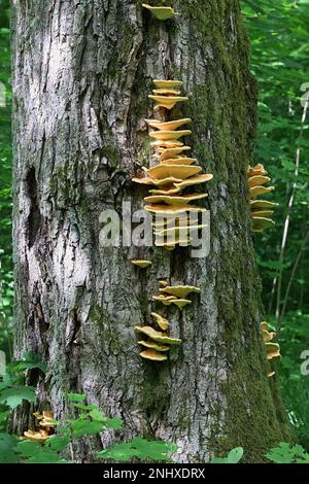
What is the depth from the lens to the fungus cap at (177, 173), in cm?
351.8
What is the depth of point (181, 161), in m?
3.516
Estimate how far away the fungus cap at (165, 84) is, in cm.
357.0
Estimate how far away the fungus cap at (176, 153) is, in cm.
355.9
